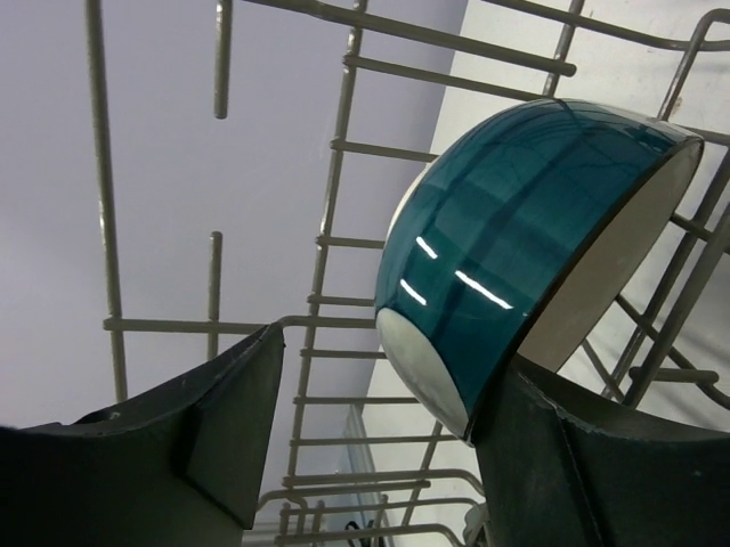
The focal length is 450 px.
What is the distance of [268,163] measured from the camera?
1.704 feet

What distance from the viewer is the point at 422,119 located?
1.728ft

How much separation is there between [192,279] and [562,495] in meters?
0.562

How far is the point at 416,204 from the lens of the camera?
12.8 centimetres

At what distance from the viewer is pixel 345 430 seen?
73.6 cm

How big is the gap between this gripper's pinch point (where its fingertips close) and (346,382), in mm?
564

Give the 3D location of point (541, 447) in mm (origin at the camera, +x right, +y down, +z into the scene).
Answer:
(29, 29, 76)

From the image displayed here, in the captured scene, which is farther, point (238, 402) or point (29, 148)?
point (29, 148)

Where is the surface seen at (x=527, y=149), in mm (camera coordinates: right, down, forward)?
(39, -33, 114)

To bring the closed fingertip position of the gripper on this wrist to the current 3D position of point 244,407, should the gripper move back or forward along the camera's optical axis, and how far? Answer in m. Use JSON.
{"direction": "back", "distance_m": 0.046}

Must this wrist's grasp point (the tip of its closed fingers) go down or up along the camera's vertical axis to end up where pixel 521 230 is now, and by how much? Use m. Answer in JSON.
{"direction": "up", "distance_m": 0.030}

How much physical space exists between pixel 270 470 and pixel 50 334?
1.301ft

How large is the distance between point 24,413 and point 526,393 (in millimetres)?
737

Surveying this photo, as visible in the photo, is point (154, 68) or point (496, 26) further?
point (154, 68)

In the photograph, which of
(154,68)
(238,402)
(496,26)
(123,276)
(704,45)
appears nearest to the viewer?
(238,402)

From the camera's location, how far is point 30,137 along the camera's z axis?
45.8 centimetres

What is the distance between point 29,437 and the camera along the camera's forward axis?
4.2 centimetres

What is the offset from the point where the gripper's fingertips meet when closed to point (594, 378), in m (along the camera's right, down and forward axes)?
(0.121, 0.035, 0.092)

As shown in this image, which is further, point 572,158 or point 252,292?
point 252,292

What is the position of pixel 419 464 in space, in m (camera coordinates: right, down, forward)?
(0.047, 0.191, 0.464)

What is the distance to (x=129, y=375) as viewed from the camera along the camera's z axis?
611 millimetres

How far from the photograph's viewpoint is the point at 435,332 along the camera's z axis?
11.6 cm

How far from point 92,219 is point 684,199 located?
55.6 centimetres

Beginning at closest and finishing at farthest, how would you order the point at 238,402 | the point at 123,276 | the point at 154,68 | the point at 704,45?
1. the point at 238,402
2. the point at 704,45
3. the point at 154,68
4. the point at 123,276

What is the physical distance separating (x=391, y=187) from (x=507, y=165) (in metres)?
0.454

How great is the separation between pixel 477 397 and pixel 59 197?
1.788 ft

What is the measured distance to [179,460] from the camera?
0.231 feet
